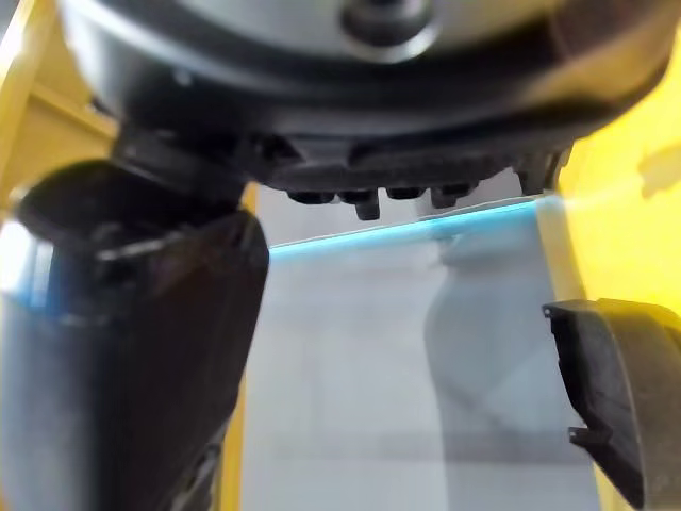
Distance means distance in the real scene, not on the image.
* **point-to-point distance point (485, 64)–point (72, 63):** 32 cm
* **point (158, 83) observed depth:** 4 cm
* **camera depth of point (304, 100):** 4 cm
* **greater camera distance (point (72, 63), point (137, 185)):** point (72, 63)
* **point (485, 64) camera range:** 4 cm
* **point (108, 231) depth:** 4 cm
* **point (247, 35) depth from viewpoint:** 4 cm
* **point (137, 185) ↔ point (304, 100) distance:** 3 cm
